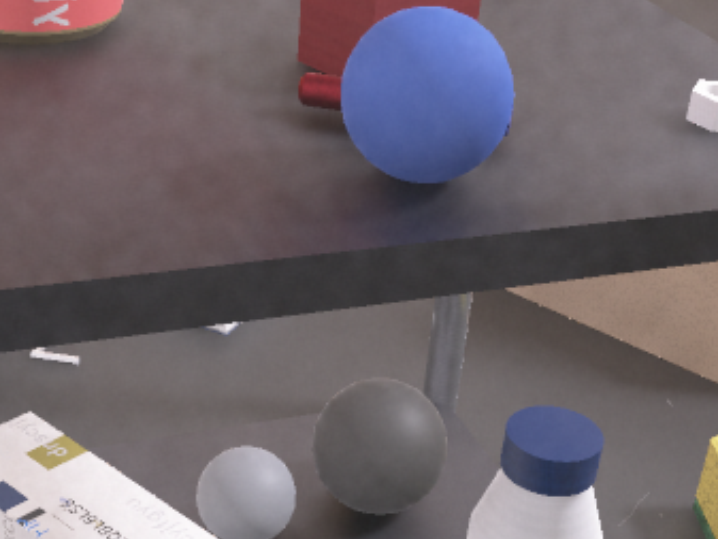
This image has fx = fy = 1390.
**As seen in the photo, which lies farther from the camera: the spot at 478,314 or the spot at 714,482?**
The spot at 478,314.

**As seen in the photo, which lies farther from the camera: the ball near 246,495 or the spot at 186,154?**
The ball near 246,495.

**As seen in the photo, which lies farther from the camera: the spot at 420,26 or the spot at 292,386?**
The spot at 292,386.

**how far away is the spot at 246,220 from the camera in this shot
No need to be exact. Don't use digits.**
Three hundred four millimetres.

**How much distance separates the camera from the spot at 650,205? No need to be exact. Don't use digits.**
Three hundred twenty-nine millimetres.

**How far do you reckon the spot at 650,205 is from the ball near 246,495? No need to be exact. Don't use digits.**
Two hundred fifty-four millimetres.

